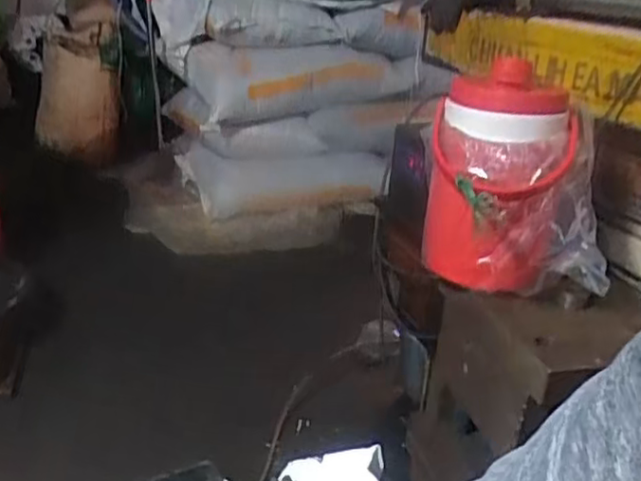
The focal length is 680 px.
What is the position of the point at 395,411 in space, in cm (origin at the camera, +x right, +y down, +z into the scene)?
(16.1, 36.5, 145.8)

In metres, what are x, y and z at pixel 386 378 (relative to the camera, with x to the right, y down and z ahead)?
(0.143, 0.299, 1.478)

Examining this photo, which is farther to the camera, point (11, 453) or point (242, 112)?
point (242, 112)

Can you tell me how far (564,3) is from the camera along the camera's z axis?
74.9 cm

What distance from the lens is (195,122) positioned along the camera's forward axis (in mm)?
2422

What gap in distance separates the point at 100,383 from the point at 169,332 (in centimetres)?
20.5

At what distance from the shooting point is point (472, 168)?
61.2 cm

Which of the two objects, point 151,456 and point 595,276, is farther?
point 151,456

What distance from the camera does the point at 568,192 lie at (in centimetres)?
60.5

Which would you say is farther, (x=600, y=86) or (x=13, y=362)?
(x=13, y=362)

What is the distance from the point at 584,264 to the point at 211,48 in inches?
84.28

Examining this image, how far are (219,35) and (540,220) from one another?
2.231 metres

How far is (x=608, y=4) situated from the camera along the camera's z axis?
2.324 ft

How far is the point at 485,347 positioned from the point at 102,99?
7.825 ft

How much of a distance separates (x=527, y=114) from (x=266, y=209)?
210.0cm

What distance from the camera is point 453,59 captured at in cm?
94.0

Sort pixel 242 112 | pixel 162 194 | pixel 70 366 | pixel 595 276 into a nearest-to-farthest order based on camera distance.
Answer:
pixel 595 276 → pixel 70 366 → pixel 242 112 → pixel 162 194

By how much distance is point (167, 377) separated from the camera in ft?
5.597

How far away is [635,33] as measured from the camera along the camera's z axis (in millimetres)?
649

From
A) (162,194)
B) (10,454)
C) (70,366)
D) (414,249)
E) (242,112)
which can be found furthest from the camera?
(162,194)

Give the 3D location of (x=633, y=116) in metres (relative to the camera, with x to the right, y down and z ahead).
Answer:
(0.291, -0.115, 0.635)

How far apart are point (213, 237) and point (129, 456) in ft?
2.716

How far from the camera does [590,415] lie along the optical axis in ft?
0.788
